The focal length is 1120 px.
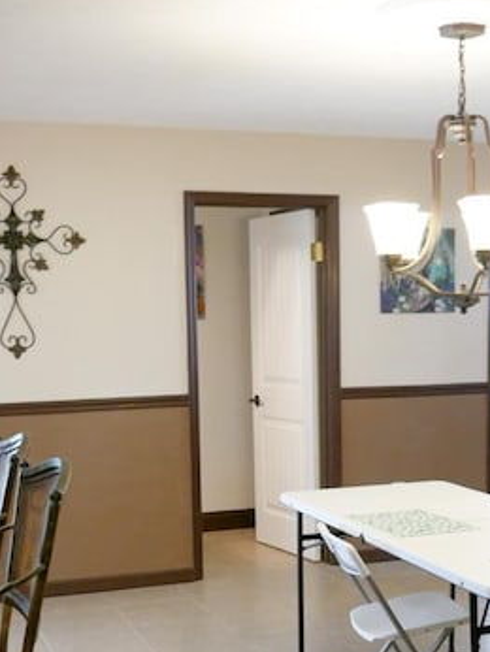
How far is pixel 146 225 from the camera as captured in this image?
5827 mm

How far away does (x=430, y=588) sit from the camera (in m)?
5.53

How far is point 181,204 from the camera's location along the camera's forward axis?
5895 millimetres

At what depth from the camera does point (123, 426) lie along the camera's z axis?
581 cm

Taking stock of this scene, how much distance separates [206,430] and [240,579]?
5.10 feet

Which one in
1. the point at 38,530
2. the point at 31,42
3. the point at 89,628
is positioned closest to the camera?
the point at 38,530

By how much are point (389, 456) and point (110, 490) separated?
1.60 meters

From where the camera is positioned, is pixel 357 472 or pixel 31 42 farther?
pixel 357 472

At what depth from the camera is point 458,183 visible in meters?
6.44

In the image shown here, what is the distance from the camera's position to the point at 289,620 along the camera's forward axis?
5.10 meters

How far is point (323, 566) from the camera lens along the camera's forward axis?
6126 millimetres

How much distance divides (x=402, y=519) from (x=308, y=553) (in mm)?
2606

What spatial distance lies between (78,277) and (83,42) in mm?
1854

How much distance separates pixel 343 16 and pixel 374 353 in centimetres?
289

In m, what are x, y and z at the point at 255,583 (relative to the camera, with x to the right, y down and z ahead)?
(0.05, 1.36, 5.85)

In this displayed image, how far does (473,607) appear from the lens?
3031 millimetres

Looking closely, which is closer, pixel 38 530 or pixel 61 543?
pixel 38 530

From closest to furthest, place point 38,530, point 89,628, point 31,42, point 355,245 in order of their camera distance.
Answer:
point 38,530 → point 31,42 → point 89,628 → point 355,245

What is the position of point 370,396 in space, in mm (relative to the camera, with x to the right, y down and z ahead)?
(705, 400, 6276)

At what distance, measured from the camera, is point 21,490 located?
101 inches

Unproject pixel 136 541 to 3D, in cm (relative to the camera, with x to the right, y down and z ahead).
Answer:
(-56, 113, 583)

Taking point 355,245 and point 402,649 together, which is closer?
point 402,649

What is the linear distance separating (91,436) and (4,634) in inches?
120
